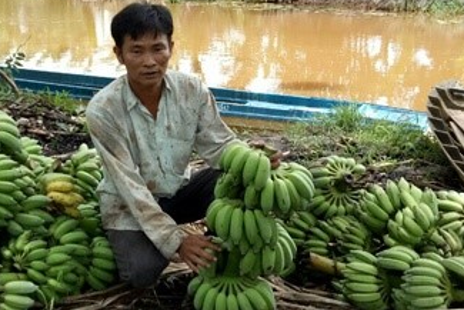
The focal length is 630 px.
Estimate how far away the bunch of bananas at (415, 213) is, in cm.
292.8
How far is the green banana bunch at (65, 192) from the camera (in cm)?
312.9
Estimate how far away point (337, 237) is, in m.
3.125
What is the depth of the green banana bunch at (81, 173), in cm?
336.9
